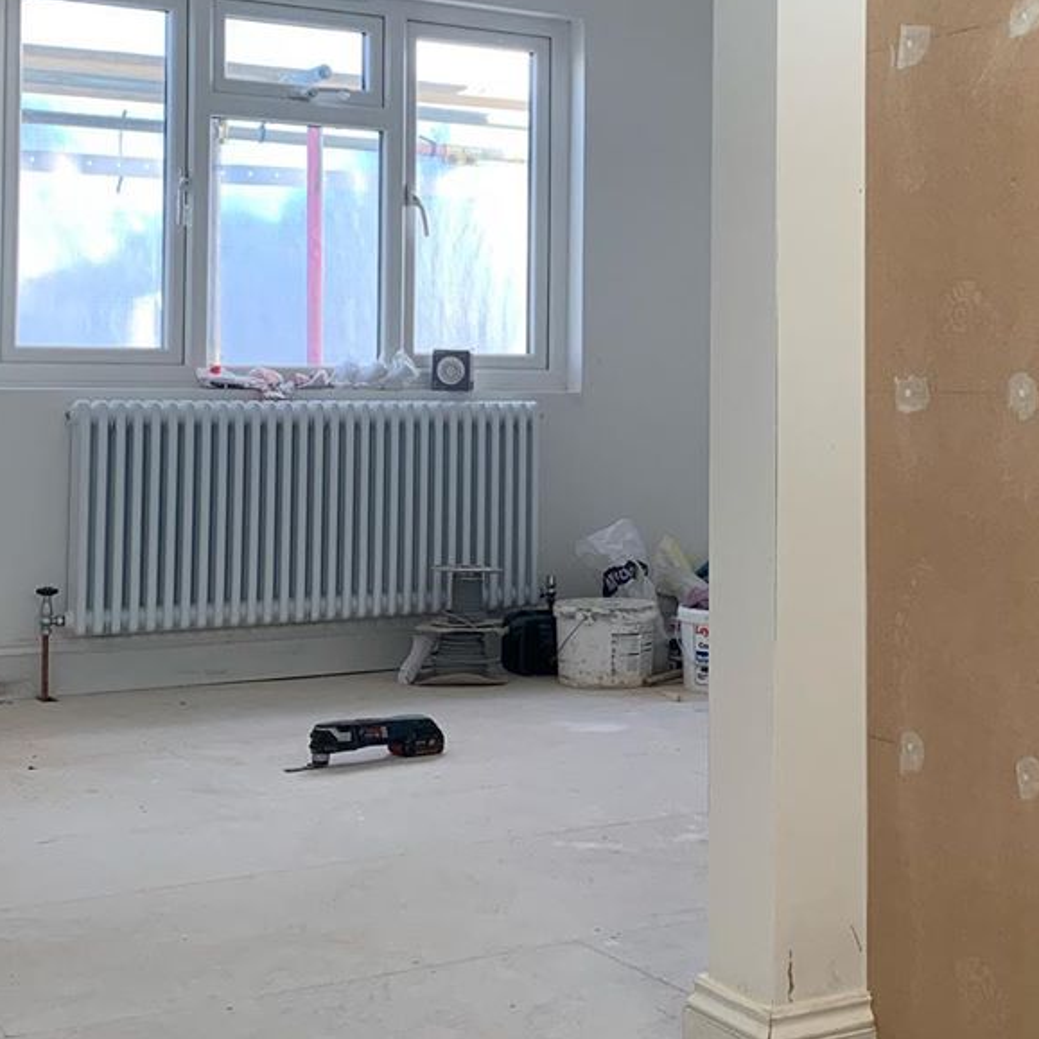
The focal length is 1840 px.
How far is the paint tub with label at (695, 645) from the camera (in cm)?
534.4
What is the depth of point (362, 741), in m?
4.32
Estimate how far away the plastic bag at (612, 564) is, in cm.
589.8
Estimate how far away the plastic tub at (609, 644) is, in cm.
548.8
